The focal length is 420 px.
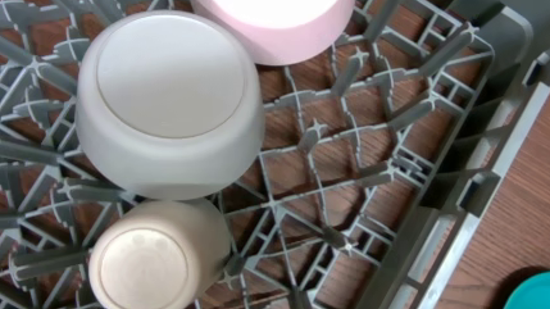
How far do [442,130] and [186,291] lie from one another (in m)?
0.24

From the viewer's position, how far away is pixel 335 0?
0.873ft

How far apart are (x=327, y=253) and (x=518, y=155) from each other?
191mm

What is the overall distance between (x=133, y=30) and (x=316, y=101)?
0.15m

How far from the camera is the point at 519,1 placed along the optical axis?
28.5 centimetres

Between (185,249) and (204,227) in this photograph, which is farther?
(204,227)

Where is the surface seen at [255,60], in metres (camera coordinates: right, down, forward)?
(-0.012, -0.064, 0.295)

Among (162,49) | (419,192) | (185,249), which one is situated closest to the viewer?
(185,249)

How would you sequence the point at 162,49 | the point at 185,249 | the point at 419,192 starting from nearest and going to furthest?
the point at 185,249, the point at 162,49, the point at 419,192

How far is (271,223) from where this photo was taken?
0.33 meters

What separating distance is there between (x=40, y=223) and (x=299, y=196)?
19.3cm

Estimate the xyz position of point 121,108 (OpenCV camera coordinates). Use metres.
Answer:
(-0.081, -0.024, 0.232)

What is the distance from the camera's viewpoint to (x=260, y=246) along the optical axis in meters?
0.33

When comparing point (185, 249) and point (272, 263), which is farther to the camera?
point (272, 263)

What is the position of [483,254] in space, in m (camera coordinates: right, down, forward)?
(0.180, 0.086, 0.338)

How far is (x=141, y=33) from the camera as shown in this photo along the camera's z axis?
0.811 feet

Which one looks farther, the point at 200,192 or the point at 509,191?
the point at 509,191

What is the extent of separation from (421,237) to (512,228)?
12.4 cm

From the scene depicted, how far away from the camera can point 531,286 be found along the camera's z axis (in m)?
0.33

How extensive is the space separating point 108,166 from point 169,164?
0.126 feet

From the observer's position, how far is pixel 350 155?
0.34 meters

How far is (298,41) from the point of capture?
0.28 metres

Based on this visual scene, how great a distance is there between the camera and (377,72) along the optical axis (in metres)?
0.34
